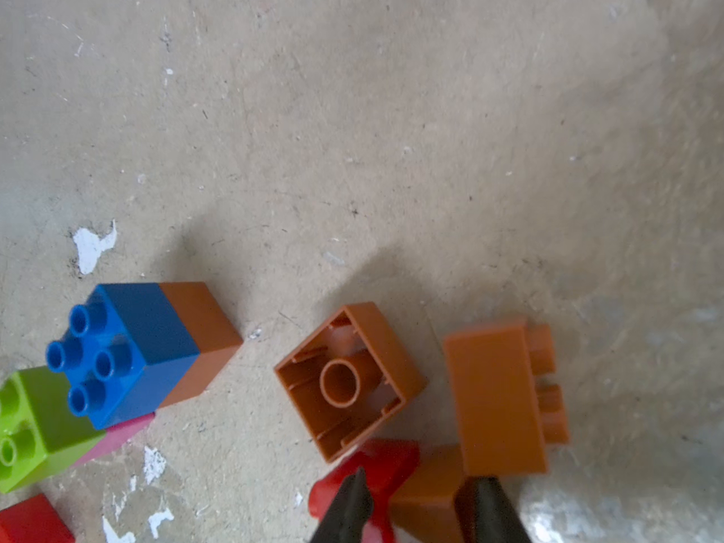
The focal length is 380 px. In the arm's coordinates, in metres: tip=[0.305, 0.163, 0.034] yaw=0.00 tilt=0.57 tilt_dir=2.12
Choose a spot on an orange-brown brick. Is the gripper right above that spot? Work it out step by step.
Orange-brown brick: at (429, 499)
Going straight down, the gripper lands at: (420, 496)
Error right in the image ≈ 0.003 m
Error up in the image ≈ 0.000 m
Image right, in the arm's axes = (cos(yaw), sin(yaw)) = (cos(0.00), sin(0.00)) = (1.000, 0.000)
Image up, in the arm's axes = (-sin(yaw), cos(yaw)) = (0.000, 1.000)
Move = error right × image right + error up × image up = 0.003 × (1.000, 0.000) + 0.000 × (0.000, 1.000) = (0.003, 0.000) m
Goal = tip + move = (0.305, 0.163) + (0.003, 0.000) = (0.308, 0.163) m
Distance to move = √(0.003² + 0.000²) = 0.003 m
Lined up (within 0.02 m)? 0.003 < 0.02, so yes
